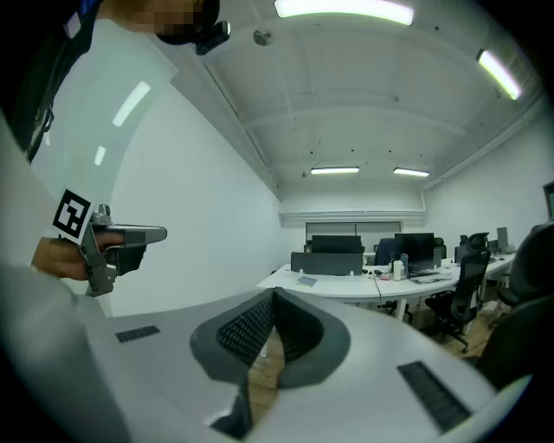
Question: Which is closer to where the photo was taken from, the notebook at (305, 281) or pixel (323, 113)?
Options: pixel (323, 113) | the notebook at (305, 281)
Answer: the notebook at (305, 281)

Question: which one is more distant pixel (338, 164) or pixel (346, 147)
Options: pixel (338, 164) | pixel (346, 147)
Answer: pixel (338, 164)

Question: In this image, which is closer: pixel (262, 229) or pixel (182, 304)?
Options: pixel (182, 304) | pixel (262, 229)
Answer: pixel (182, 304)

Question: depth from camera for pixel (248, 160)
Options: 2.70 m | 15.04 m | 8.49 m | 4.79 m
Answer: 2.70 m

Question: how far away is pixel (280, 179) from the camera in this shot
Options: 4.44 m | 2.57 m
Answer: 4.44 m

